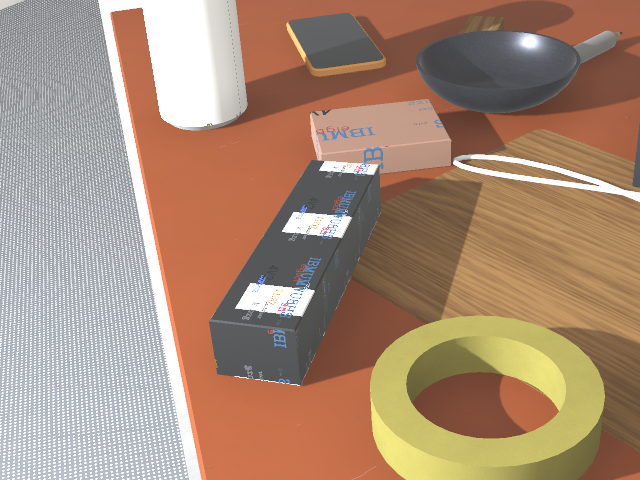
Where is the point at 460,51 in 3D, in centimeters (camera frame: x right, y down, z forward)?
(12.2, -16.4, 84.9)

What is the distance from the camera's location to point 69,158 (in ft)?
9.369

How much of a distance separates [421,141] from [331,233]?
161 millimetres

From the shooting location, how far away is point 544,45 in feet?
2.730

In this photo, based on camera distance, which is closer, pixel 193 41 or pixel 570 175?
pixel 570 175

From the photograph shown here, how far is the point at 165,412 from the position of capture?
6.140ft

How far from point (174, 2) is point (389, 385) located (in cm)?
39.1

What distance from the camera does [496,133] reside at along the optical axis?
0.758 m

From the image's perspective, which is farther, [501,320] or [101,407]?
[101,407]

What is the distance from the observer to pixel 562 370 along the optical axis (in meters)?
0.475

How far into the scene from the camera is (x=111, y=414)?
1877 millimetres

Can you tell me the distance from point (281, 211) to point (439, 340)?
0.484ft

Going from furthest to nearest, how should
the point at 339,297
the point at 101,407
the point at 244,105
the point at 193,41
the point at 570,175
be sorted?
the point at 101,407, the point at 244,105, the point at 193,41, the point at 570,175, the point at 339,297

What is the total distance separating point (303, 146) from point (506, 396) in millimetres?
323

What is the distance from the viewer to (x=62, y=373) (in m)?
1.995

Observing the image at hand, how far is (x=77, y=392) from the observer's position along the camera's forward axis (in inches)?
76.40

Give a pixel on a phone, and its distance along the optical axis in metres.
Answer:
(335, 45), 0.923 metres

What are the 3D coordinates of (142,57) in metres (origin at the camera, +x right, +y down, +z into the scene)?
(-0.173, -0.178, 0.954)
